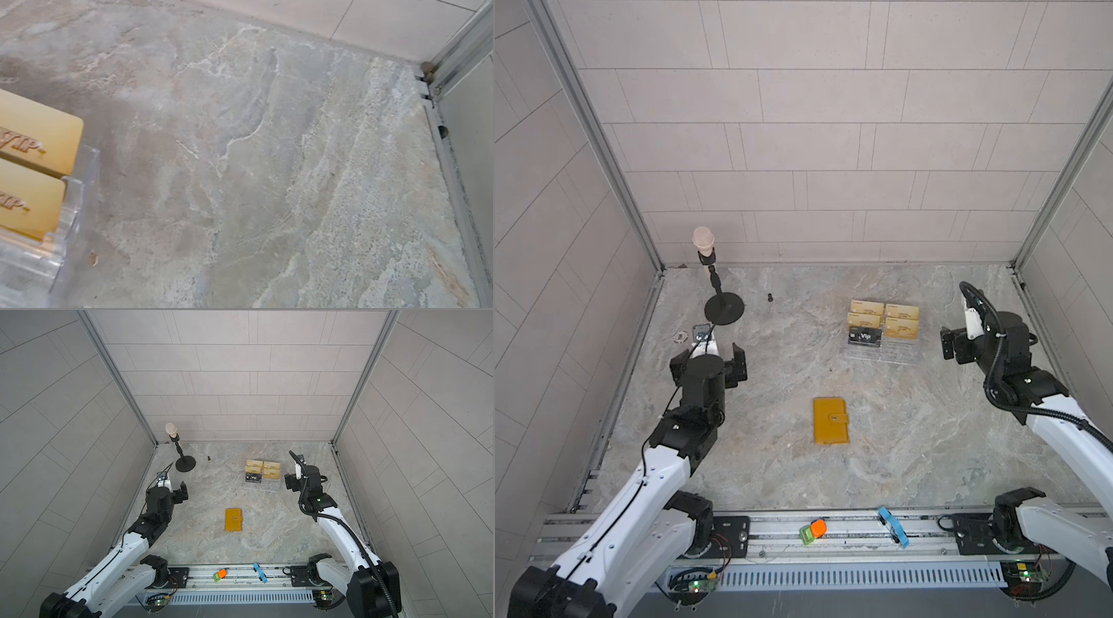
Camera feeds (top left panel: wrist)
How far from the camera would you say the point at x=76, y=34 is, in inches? I'd say 16.6 inches.
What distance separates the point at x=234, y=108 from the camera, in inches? I'd say 17.1 inches.
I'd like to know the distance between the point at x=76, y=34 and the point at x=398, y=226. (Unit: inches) Best guess: 15.3 inches.
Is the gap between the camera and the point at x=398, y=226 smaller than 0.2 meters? No
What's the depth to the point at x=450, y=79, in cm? I'd say 55.9 centimeters.
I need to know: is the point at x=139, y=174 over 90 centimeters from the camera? No
